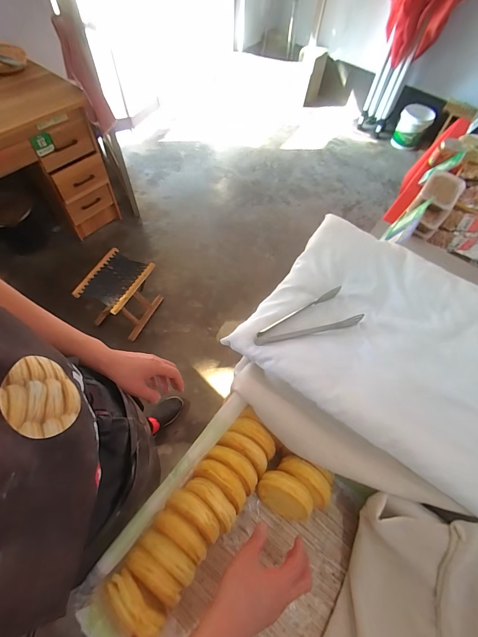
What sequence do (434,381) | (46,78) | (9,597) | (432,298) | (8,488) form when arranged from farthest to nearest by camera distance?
(46,78) > (432,298) > (434,381) > (8,488) > (9,597)

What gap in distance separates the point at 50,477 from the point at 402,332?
0.64 m

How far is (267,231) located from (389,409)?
5.418 feet

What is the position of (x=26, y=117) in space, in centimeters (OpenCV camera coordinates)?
(-103.9, -98.3, 145.3)

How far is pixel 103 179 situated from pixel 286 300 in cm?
167.8

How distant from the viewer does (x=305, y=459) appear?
526mm

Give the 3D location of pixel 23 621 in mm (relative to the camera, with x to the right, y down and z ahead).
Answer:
(-141, 198, 194)

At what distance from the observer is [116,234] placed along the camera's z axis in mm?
2052

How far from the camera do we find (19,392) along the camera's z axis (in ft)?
0.89

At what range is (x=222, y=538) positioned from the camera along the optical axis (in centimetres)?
54.6

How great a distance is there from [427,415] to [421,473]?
0.10 m

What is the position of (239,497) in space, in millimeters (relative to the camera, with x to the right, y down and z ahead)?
(0, 306, 510)

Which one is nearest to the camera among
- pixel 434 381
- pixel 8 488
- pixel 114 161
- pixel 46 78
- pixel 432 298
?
pixel 8 488

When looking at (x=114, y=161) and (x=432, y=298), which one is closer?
(x=432, y=298)

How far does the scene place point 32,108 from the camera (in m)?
1.44

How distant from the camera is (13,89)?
1.42 metres

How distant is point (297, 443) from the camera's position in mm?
535

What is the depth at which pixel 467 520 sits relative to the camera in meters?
0.47

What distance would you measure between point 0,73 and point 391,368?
7.185 ft

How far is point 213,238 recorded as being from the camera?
6.884 ft

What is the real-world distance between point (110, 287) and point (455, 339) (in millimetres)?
1405

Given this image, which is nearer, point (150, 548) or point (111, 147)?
point (150, 548)

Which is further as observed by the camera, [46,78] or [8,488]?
[46,78]
